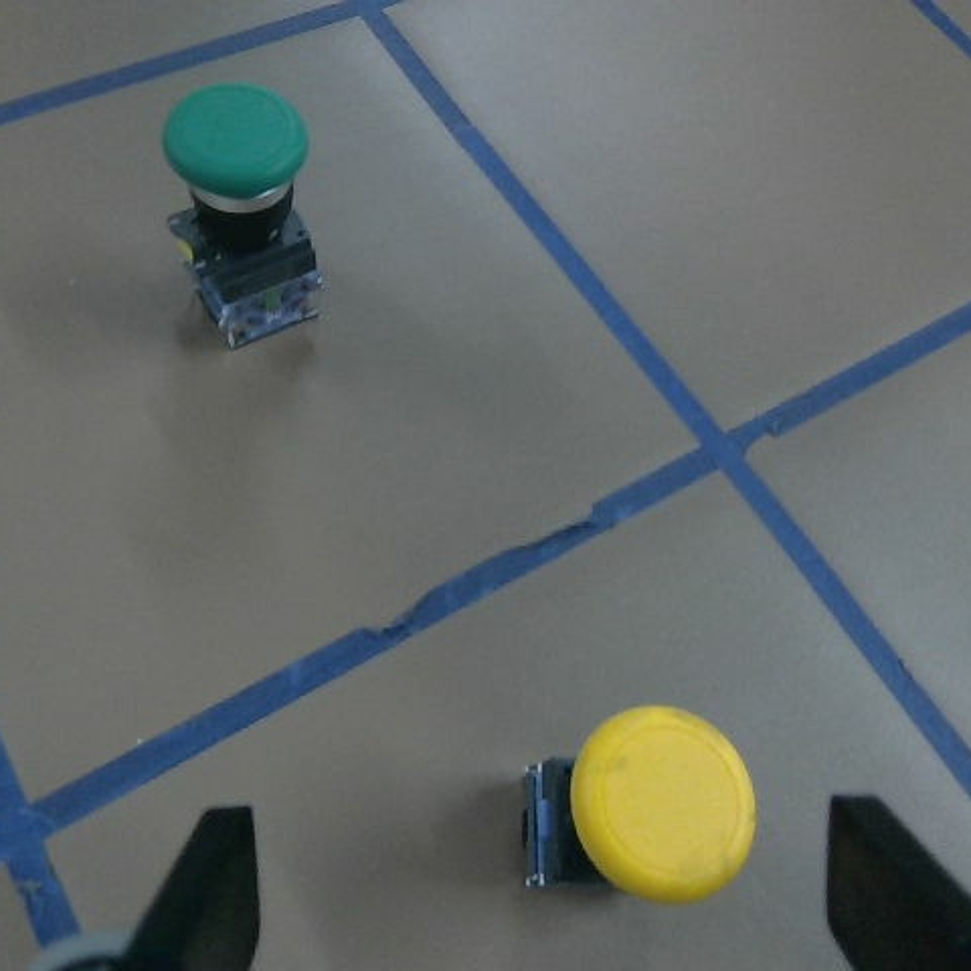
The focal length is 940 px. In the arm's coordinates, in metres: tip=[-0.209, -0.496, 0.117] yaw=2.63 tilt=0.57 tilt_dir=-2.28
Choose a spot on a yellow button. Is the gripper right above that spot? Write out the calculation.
Yellow button: at (660, 789)
Where the gripper would land: (464, 866)
Offset right in the image ≈ 0.030 m
Offset up in the image ≈ 0.009 m
Image right, in the arm's axes = (cos(yaw), sin(yaw)) = (cos(2.63), sin(2.63)) = (-0.872, 0.490)
Image up, in the arm's axes = (-sin(yaw), cos(yaw)) = (-0.490, -0.872)
Move = offset right × image right + offset up × image up = 0.030 × (-0.872, 0.490) + 0.009 × (-0.490, -0.872) = (-0.031, 0.007) m
New position = tip + move = (-0.209, -0.496) + (-0.031, 0.007) = (-0.240, -0.489) m
Length of the move = √((-0.031)² + 0.007²) = 0.032 m
Lined up (within 0.02 m)? 0.032 ≥ 0.02, so no
